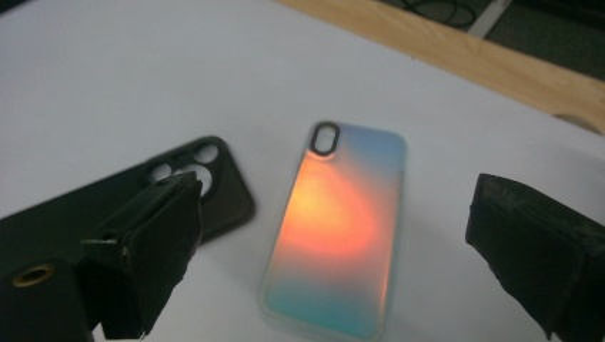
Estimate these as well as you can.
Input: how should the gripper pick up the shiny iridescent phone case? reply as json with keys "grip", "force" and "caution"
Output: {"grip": "pinch it across its two long side edges", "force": "gentle", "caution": "the surface looks smooth and may be slippery, so don't squeeze hard"}
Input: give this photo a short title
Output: two phone cases under a gripper
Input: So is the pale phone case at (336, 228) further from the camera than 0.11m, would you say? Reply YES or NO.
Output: YES.
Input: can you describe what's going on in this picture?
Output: a gripper with two dark fingers is hovering over a white table with two phone cases on it, one black and one shiny with blue, orange and teal tones. the black one is partly hidden behind the left finger. a strip of light wood runs along the far edge, and the whole shot is a bit blurry.
